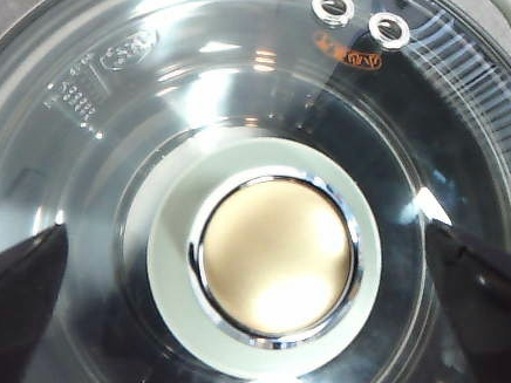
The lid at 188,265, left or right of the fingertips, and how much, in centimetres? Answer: left: 1.7 cm
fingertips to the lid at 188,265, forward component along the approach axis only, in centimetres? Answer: 1.1 cm
